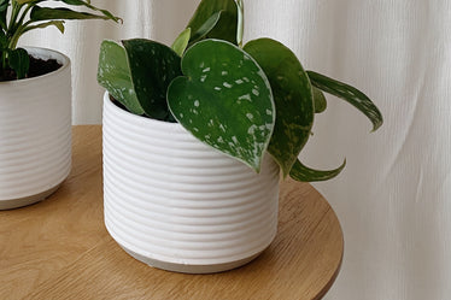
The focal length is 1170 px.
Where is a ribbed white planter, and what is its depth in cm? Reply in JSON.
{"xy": [182, 196], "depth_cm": 85.1}
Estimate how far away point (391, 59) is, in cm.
117.6
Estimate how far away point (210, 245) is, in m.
0.862
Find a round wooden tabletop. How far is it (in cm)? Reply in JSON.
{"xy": [74, 277], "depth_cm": 88.4}
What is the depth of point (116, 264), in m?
0.900
